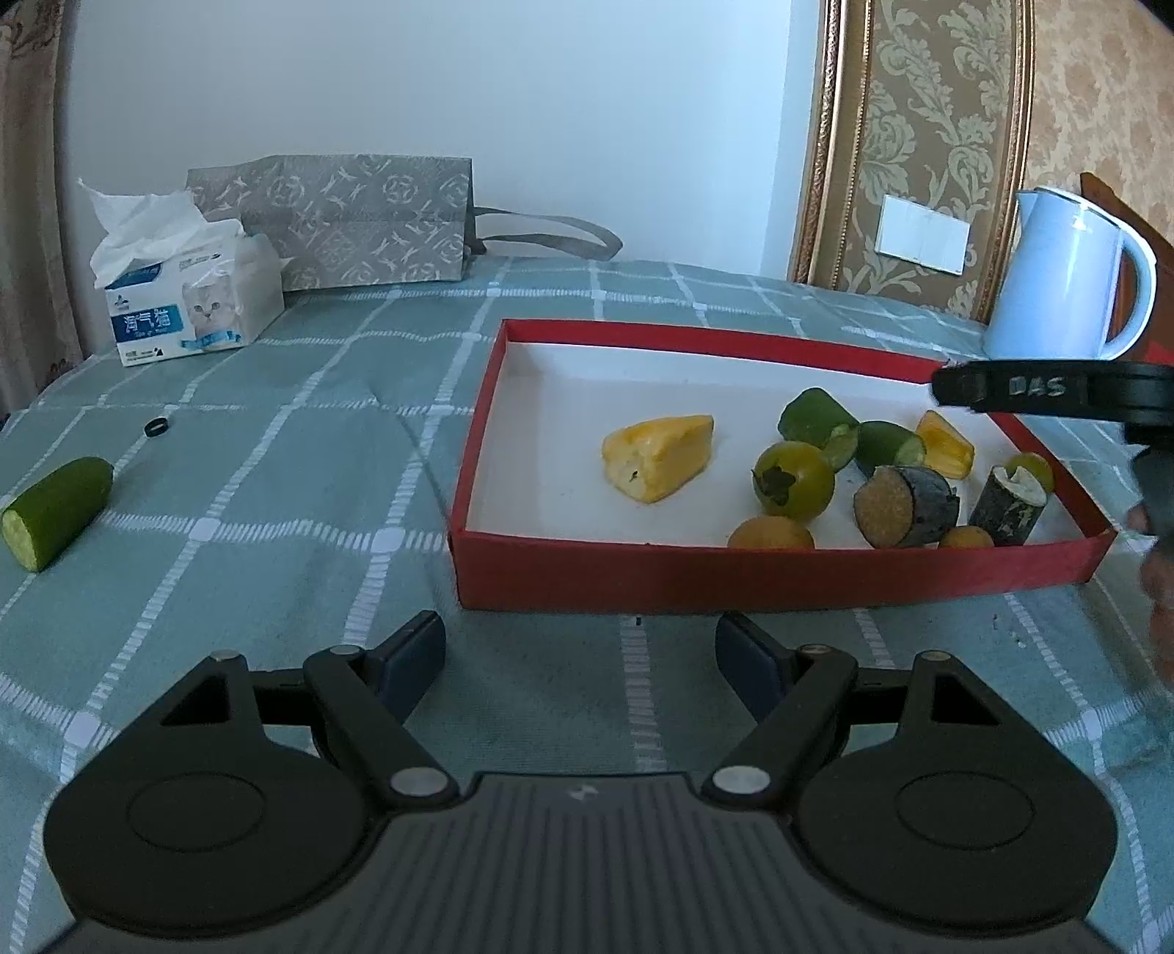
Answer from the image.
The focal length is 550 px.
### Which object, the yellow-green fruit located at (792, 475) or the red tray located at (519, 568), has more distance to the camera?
yellow-green fruit

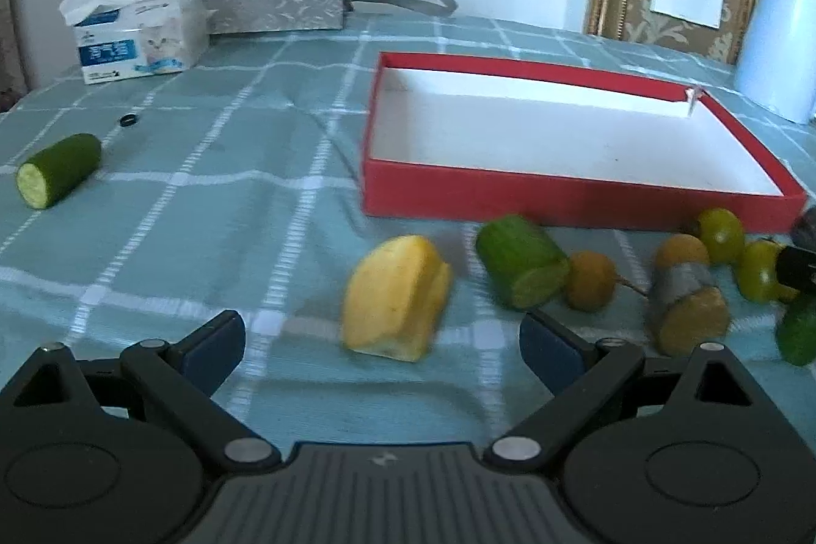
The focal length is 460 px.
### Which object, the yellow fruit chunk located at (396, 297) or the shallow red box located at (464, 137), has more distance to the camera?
shallow red box

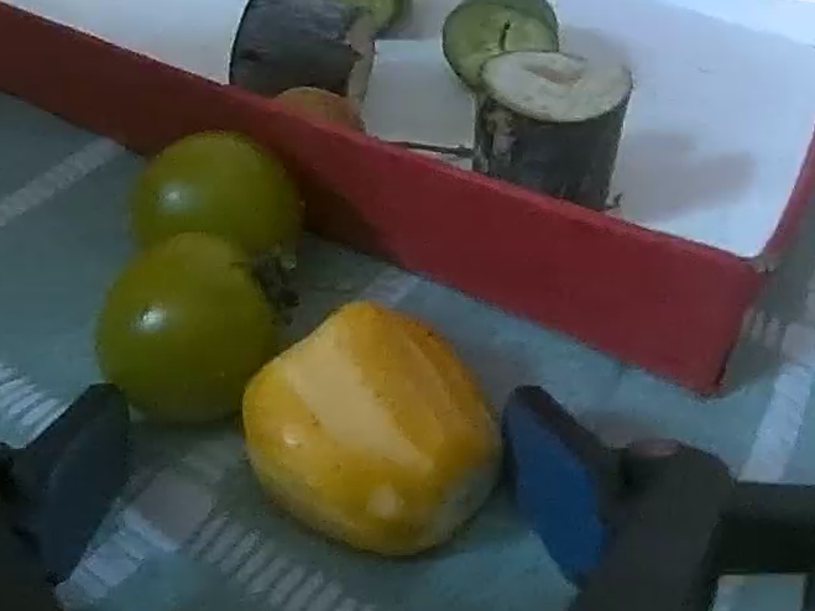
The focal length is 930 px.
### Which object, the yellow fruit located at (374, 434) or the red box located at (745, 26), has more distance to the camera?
red box

